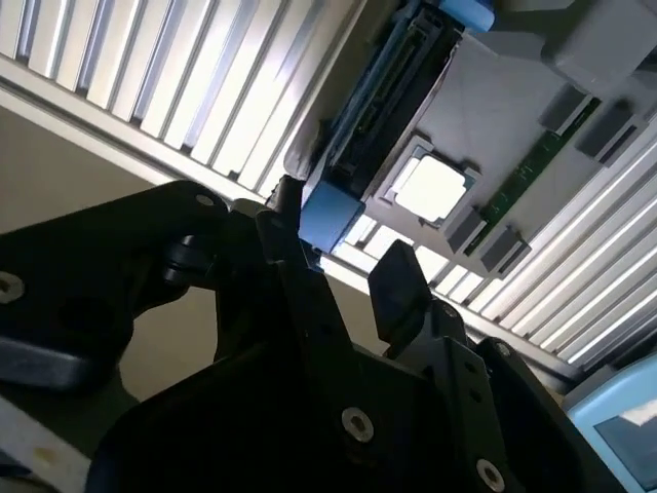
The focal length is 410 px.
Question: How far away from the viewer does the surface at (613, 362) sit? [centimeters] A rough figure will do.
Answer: 42

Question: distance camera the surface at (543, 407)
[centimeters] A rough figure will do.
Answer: 9

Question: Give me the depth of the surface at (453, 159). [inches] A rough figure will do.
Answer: 12

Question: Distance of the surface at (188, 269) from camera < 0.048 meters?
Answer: no

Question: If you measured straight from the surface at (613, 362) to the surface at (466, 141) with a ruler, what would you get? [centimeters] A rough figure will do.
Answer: 30

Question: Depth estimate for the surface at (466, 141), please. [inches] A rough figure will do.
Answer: 12

